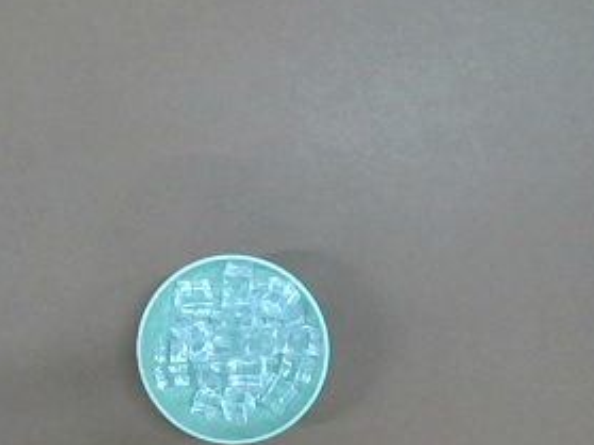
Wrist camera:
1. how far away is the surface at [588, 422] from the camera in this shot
approximately 24 inches
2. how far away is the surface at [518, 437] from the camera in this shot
approximately 24 inches
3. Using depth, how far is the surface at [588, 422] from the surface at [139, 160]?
approximately 15 inches
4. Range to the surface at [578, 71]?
approximately 24 inches
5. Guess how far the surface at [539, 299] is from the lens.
approximately 24 inches
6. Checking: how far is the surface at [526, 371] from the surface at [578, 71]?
approximately 9 inches
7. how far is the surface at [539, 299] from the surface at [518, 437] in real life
approximately 4 inches
